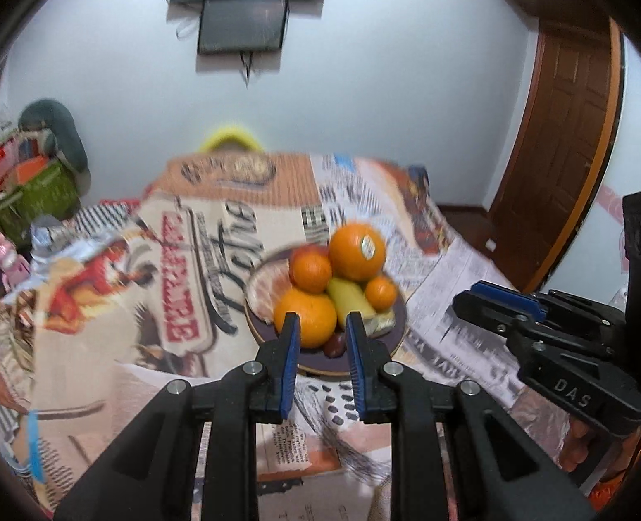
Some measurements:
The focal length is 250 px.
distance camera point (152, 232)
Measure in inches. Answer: 12.9 inches.
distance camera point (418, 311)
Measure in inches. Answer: 12.4 inches.
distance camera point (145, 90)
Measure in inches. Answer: 31.4 inches.
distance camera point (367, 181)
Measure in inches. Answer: 21.8 inches.
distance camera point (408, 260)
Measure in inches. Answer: 15.1 inches.
